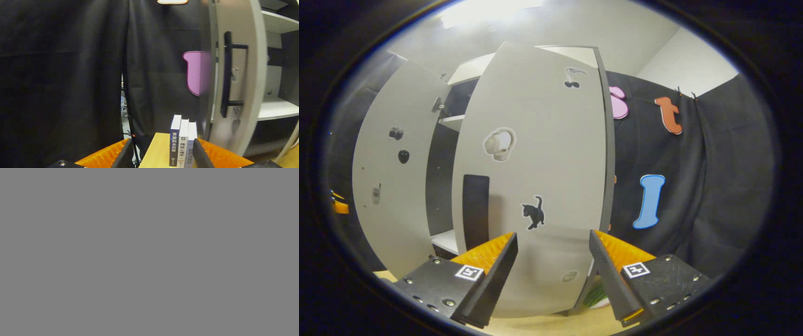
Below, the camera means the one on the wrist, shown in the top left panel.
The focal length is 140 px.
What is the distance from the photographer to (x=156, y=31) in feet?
2.380

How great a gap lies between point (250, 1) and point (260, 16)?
28 mm

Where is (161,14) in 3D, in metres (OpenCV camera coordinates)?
(0.061, -0.464, 0.690)

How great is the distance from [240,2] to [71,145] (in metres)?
0.676

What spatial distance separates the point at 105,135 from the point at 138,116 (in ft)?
0.951

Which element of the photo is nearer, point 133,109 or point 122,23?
point 122,23

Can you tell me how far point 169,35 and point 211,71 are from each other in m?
0.437

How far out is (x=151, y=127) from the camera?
0.882 metres

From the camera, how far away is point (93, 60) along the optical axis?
0.499m

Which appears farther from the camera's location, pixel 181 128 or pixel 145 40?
pixel 145 40

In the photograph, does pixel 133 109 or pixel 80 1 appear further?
pixel 133 109

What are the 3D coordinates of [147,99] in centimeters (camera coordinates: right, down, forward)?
(-1.7, 11.1, 82.5)

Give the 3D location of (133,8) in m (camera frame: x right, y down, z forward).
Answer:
(-0.111, -0.522, 0.701)

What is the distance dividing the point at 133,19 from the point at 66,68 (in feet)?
1.723

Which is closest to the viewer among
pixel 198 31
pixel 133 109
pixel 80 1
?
pixel 80 1

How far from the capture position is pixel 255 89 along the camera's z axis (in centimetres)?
13.6

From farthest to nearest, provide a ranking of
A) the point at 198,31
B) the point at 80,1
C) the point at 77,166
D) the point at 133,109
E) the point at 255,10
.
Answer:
1. the point at 133,109
2. the point at 198,31
3. the point at 80,1
4. the point at 255,10
5. the point at 77,166

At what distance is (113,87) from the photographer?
0.660m

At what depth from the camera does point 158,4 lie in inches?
26.64

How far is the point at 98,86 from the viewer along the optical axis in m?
0.545

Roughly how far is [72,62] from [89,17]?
0.723 feet

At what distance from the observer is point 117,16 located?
24.11 inches

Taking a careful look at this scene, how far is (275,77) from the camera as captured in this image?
0.500 meters
